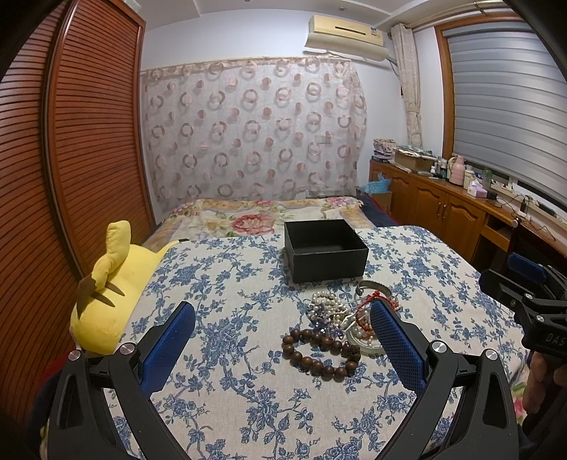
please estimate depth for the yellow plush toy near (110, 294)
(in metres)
About 0.42 meters
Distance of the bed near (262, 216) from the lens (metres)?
About 1.35 meters
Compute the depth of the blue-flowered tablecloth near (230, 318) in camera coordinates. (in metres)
About 0.29 meters
